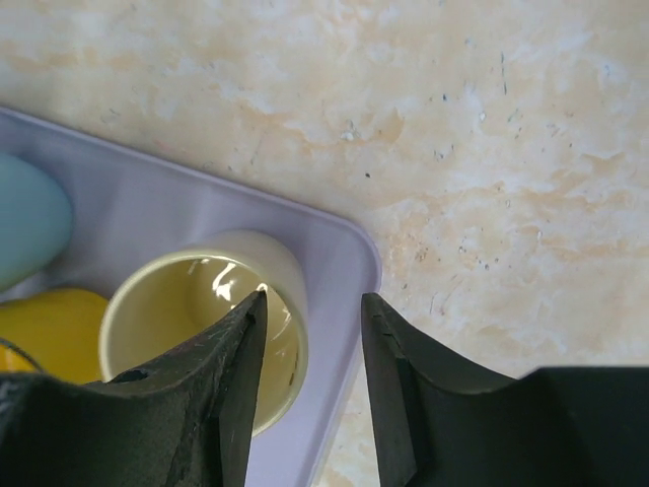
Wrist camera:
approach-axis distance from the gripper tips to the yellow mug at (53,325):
0.4 in
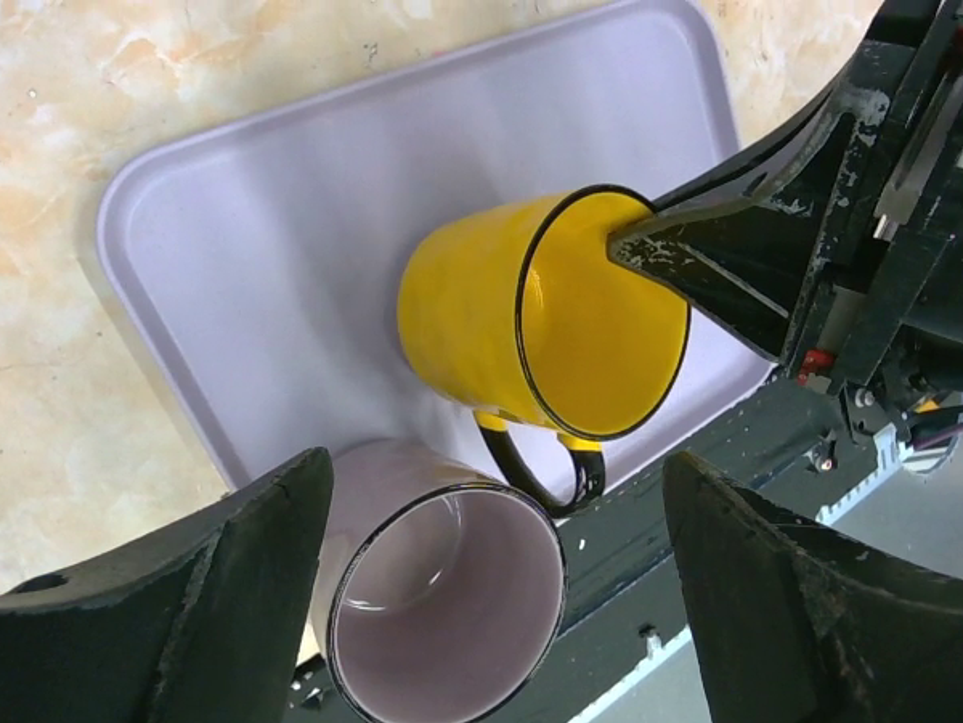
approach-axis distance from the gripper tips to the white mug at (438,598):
1.0 in
